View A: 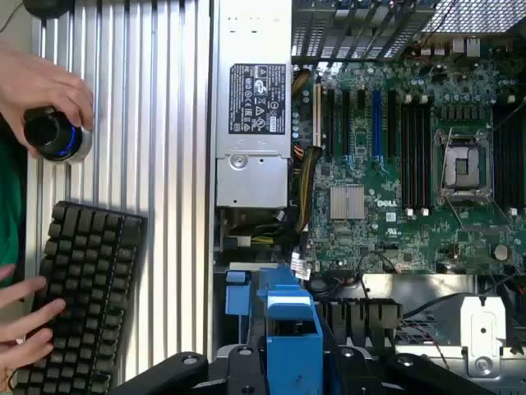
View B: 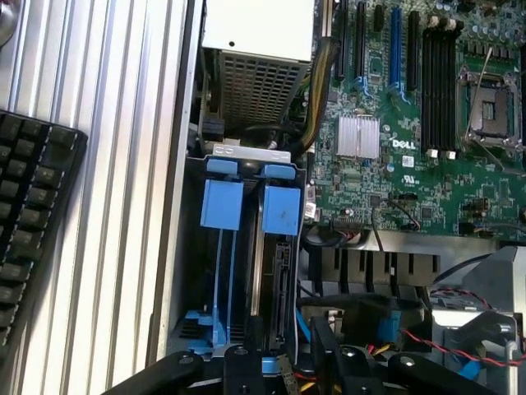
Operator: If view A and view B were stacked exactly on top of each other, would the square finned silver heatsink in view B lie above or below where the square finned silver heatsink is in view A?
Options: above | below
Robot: above
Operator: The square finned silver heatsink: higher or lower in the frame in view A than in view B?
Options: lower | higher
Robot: lower
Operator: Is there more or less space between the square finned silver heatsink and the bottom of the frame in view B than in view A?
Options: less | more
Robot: more
